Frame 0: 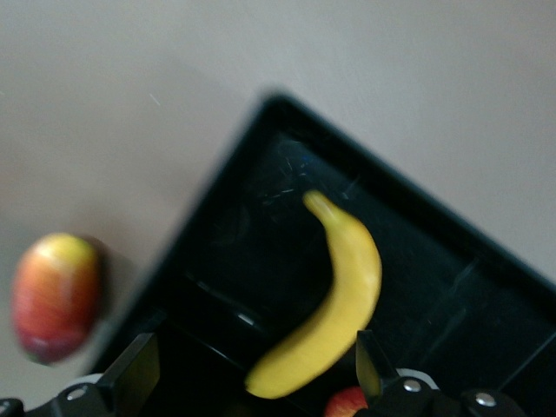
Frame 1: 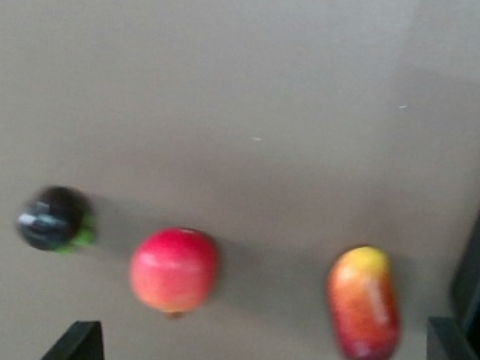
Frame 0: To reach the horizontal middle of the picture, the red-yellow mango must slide right.
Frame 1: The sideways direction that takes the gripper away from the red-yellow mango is left.
